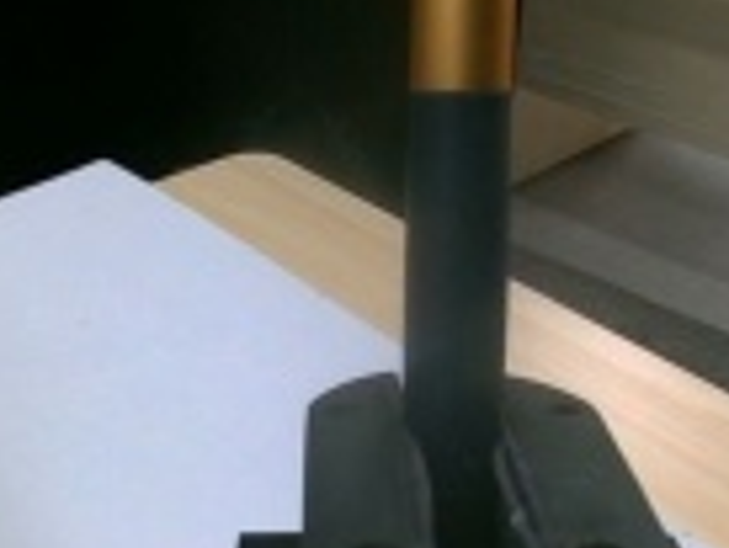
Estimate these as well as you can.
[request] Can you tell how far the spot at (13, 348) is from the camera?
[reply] About 0.492 m.
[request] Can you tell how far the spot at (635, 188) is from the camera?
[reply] About 2.082 m.
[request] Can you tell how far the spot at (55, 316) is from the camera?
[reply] About 0.513 m.
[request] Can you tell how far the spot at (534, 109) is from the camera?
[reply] About 2.041 m.
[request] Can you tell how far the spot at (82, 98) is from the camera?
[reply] About 0.978 m.
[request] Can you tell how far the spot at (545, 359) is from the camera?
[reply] About 0.517 m.
